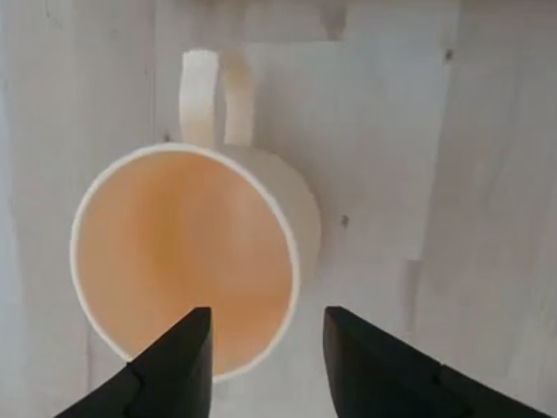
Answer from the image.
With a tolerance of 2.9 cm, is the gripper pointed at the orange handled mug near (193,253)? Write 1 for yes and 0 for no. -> 0
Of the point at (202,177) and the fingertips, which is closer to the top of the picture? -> the point at (202,177)
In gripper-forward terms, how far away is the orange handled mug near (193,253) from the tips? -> 14.6 cm
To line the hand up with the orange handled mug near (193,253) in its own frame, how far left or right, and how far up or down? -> 3.0 cm to the left, 3.4 cm down
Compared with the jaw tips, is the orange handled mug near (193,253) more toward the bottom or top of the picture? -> top
